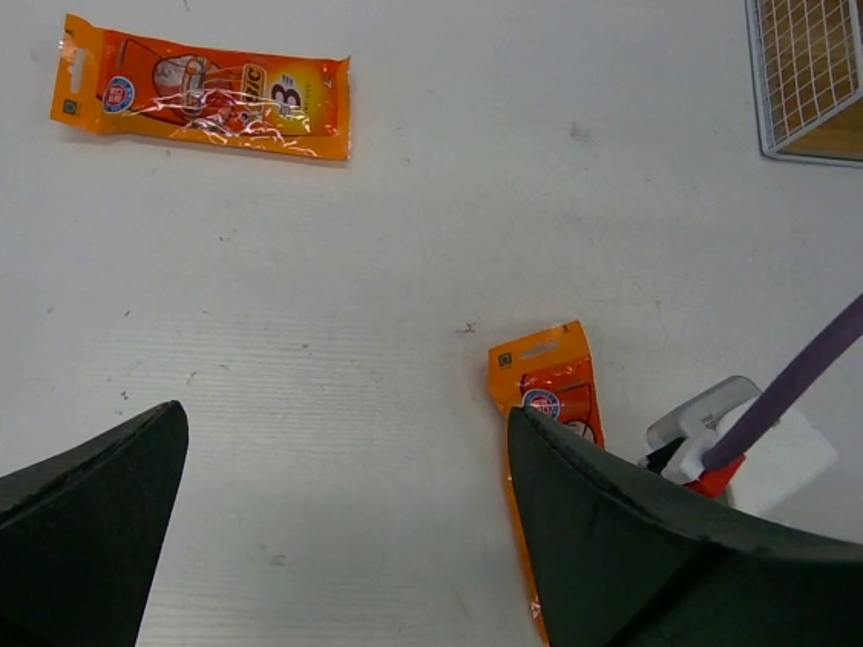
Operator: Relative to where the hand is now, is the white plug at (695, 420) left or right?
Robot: right
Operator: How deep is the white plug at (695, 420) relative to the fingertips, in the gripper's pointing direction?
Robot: approx. 3.4 cm
